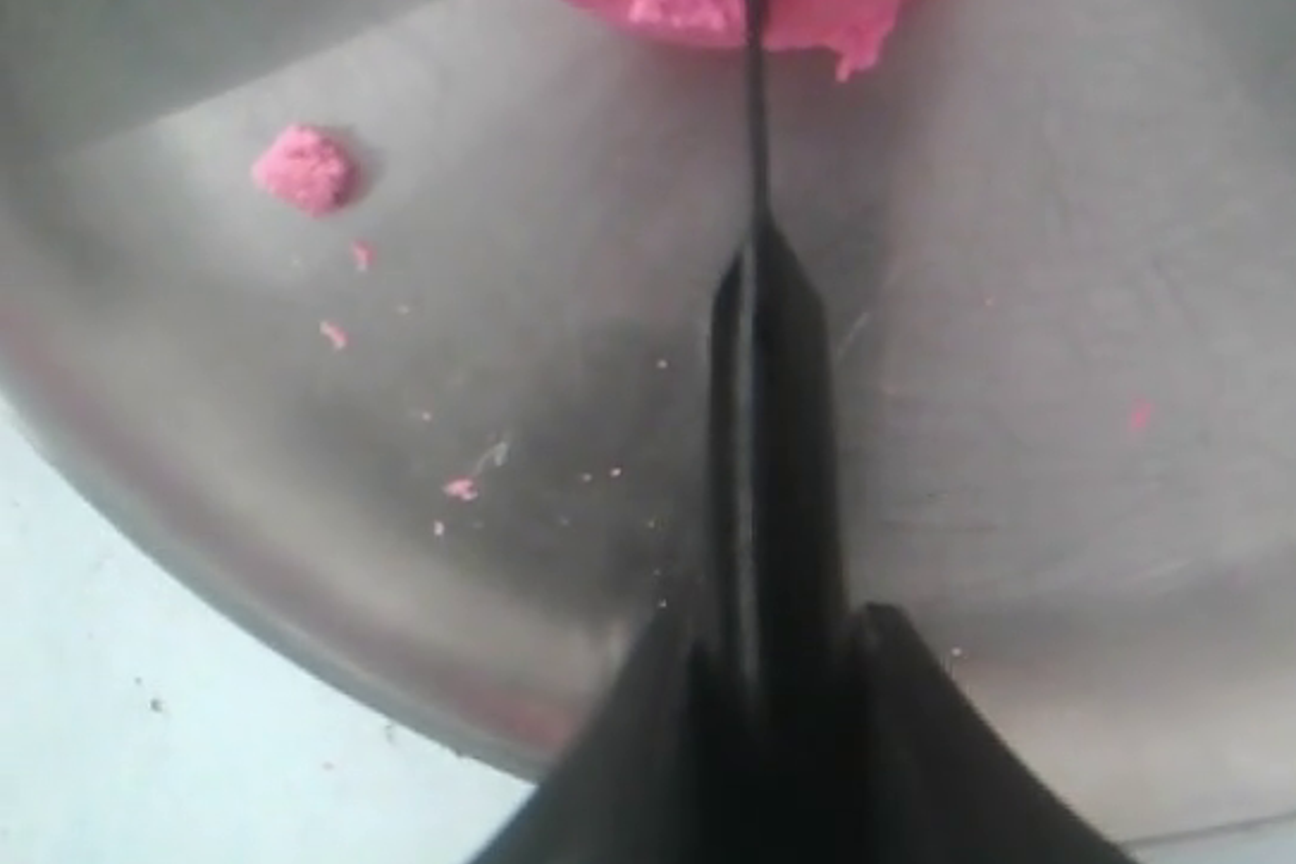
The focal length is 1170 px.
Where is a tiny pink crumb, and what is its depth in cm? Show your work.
Position in the image: (306, 168)
Endpoints: (269, 148), (352, 195)
Apparent size = sqrt((352 - 269)**2 + (195 - 148)**2) = 95 px
Physical size ~ 1.1 cm
Depth = focal length * physical size / apparent size = 1170 * 1.1 / 95 = 13.5 cm
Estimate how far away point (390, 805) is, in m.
0.158
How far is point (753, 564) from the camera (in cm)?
11.4
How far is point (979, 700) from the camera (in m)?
0.145
